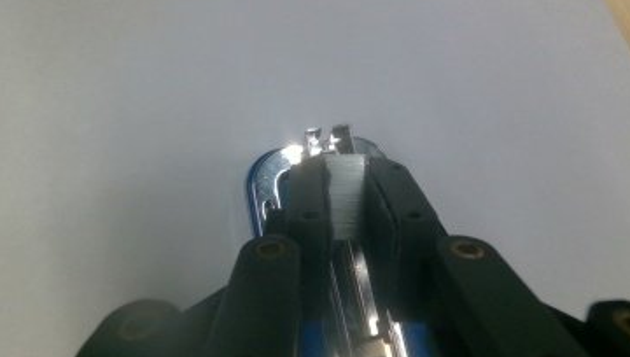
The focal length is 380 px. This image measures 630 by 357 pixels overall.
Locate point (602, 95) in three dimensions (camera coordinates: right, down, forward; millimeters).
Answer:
(137, -40, 180)

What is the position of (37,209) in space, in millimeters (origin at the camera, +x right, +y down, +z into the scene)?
(-105, 12, 143)

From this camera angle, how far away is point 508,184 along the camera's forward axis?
163mm

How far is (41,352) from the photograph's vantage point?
131 millimetres

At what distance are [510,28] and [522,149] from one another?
64 millimetres

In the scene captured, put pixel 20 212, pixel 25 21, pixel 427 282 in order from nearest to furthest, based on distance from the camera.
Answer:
pixel 427 282 < pixel 20 212 < pixel 25 21

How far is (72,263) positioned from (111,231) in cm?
1.7

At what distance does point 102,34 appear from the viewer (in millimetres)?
165

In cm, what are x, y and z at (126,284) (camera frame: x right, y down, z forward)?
(-6.9, 3.9, 13.9)

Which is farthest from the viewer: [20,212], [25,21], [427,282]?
[25,21]

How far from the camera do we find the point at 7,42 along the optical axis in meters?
0.160

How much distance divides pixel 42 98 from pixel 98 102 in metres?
0.023

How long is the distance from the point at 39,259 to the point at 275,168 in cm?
9.3

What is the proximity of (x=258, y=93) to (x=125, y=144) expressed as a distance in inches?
2.29

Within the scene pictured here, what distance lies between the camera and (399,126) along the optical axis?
166mm

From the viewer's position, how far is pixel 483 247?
2.71 inches

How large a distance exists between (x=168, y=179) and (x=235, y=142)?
30 mm

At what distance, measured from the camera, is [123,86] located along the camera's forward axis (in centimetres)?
15.9

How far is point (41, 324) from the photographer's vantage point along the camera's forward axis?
0.133 meters

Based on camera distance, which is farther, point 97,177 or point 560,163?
point 560,163

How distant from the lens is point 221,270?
0.470ft

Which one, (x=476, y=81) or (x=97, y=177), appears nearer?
(x=97, y=177)

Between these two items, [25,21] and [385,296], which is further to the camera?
[25,21]
